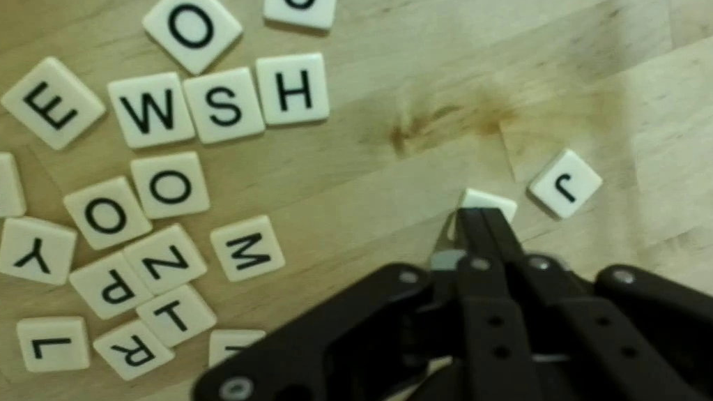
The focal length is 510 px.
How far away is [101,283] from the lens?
0.16 metres

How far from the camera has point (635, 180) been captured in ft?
0.57

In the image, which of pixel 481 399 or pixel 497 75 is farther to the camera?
pixel 497 75

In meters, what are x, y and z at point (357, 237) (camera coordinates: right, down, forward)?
(0.001, 0.012, 0.171)

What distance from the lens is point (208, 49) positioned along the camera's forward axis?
5.47 inches

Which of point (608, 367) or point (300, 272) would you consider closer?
point (608, 367)

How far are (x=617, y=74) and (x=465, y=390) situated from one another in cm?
12.5

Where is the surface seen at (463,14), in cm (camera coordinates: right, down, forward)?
(3.1, -5.4, 14.6)

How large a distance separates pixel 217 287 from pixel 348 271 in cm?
4.4

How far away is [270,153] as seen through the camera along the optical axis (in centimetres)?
15.6

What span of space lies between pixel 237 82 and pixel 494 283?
87mm

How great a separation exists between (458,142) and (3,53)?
5.05 inches

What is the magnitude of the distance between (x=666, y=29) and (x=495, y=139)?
0.206ft

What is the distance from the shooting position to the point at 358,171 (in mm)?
162

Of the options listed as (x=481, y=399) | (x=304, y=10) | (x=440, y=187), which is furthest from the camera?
(x=440, y=187)

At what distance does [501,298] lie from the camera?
4.11 inches

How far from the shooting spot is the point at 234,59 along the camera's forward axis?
5.69 inches

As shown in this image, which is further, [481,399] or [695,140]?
[695,140]

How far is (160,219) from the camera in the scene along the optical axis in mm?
160

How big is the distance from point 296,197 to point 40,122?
7.2 centimetres

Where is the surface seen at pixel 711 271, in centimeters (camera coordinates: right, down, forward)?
(14.0, 2.8, 19.5)

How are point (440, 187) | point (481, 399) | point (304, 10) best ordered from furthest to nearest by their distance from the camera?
1. point (440, 187)
2. point (304, 10)
3. point (481, 399)

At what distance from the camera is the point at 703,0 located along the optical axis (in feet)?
0.50
